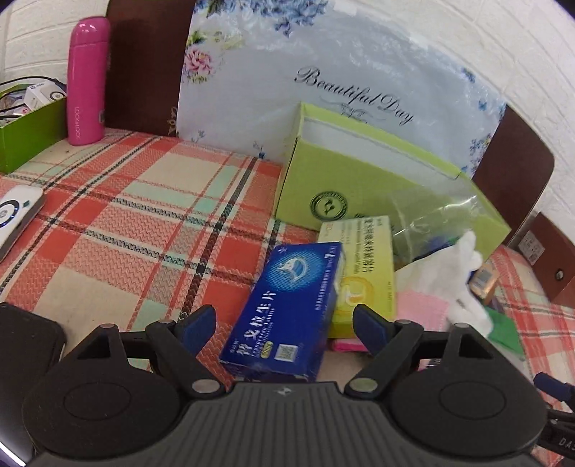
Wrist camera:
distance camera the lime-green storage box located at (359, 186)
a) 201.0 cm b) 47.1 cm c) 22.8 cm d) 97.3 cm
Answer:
c
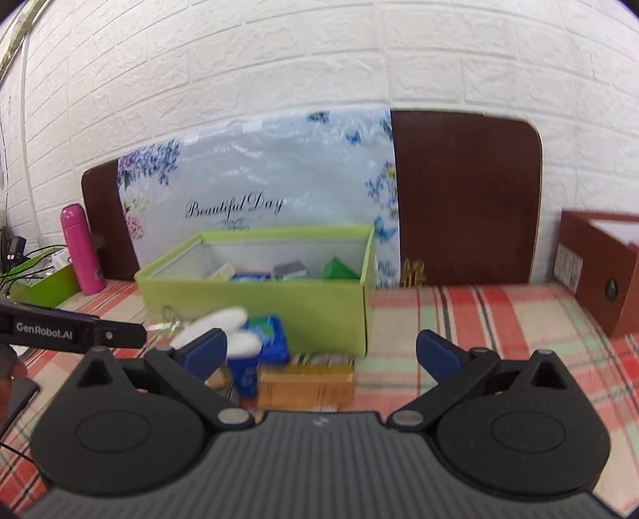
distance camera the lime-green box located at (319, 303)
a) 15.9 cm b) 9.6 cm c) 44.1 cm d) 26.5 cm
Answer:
d
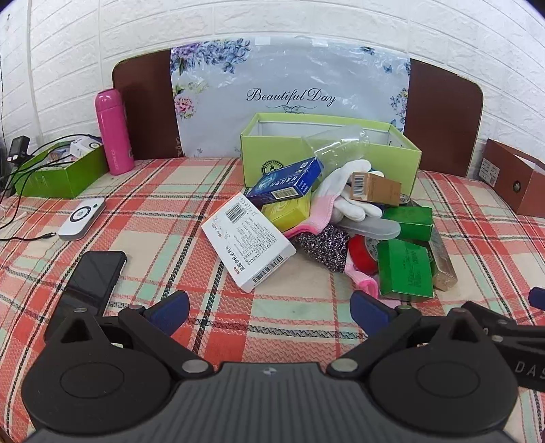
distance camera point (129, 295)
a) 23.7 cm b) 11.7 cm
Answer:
a
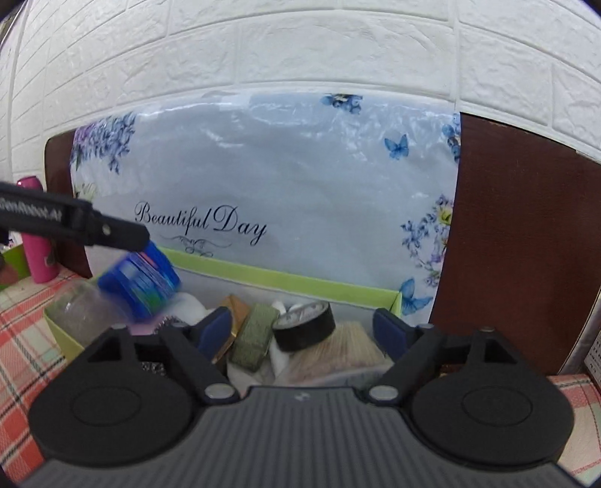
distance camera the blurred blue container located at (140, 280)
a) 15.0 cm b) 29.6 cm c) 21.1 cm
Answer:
c
